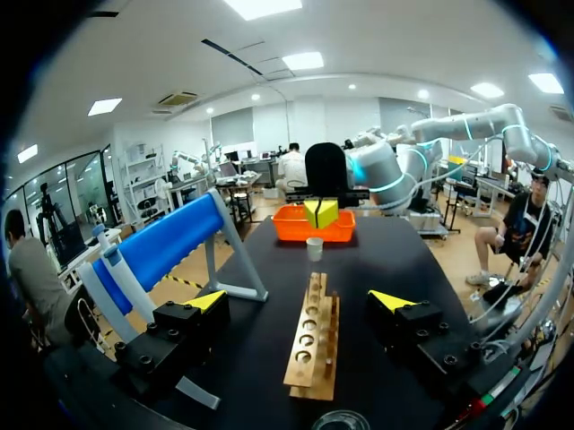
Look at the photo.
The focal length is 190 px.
Input: Estimate depth: the tube at (314,249).
A) 31 cm
B) 57 cm
Output: B)
Input: Does pixel (204,78) or pixel (265,319) sit farther from the camera?
A) pixel (204,78)
B) pixel (265,319)
Output: A)
Input: What distance separates the rack at (308,345) from the camera?
A) 12 cm
B) 24 cm
Output: B)
Input: Verify: pixel (340,100) has smaller depth from the camera than pixel (152,304).
A) Yes
B) No
Output: B)
Input: From this vantage point, how far off is pixel (313,135)?
A) 222 cm
B) 481 cm
Output: B)
Input: Determine whether pixel (451,212) is located at a distance greater than 400 cm from the camera.
A) Yes
B) No
Output: B)
Input: In three-dimensional space, how far apart are pixel (340,100) and pixel (210,279)?
A) 549 cm
B) 1081 cm
C) 279 cm
Output: A)
Input: Is pixel (210,279) at less than 100 cm from the camera?
A) No
B) Yes
Output: B)
